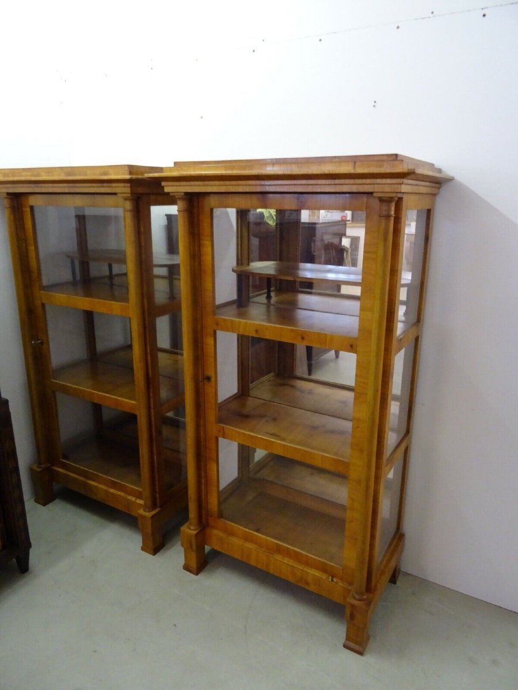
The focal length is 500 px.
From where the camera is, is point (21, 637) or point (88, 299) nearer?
point (21, 637)

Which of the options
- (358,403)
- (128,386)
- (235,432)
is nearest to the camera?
(358,403)

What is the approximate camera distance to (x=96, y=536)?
2240 millimetres

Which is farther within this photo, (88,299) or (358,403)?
(88,299)

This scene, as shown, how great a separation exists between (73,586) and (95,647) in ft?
1.06

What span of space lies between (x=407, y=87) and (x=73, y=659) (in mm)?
2187

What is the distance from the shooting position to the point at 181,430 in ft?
7.30

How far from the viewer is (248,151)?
2002 mm

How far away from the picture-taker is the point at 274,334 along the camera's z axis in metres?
1.66

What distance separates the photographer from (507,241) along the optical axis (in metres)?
1.61

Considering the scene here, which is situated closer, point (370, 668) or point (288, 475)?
point (370, 668)

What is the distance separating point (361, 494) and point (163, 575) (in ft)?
3.13

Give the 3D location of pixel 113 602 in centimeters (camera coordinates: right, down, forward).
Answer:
(-55, 97, 189)

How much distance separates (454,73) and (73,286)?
1669mm

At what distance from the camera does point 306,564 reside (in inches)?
70.1

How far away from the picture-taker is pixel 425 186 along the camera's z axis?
4.86 feet

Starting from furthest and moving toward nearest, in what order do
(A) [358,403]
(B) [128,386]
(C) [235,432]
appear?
(B) [128,386]
(C) [235,432]
(A) [358,403]

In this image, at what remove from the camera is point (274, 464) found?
6.47 ft

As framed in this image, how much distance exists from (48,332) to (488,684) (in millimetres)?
2138

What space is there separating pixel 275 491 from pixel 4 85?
2.07 metres

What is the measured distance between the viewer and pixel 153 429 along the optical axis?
207 cm

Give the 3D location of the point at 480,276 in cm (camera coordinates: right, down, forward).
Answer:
(74, -23, 168)

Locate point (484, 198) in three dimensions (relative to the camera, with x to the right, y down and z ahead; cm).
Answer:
(73, -47, 162)
